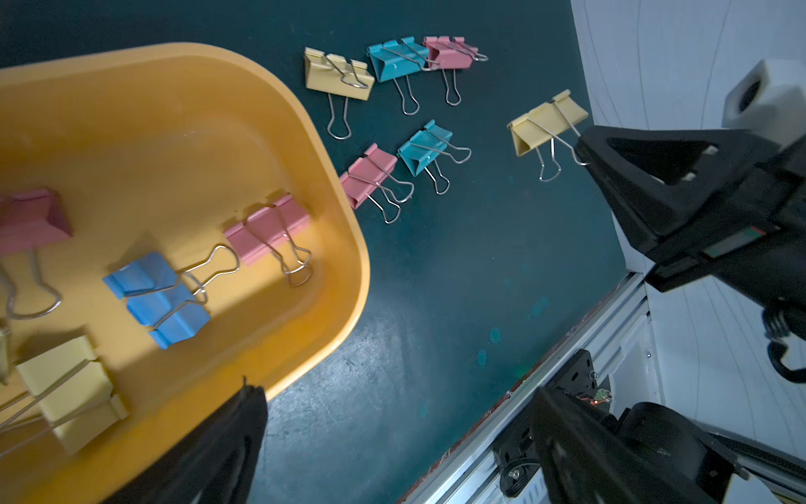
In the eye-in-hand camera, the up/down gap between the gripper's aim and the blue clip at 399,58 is eleven centimetres up.
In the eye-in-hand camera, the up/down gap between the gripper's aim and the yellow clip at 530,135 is six centimetres up.
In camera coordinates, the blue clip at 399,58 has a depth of twenty-four centimetres.
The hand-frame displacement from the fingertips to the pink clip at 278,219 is eight centimetres to the left, two centimetres up and twelve centimetres forward.
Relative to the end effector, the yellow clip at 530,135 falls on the right.
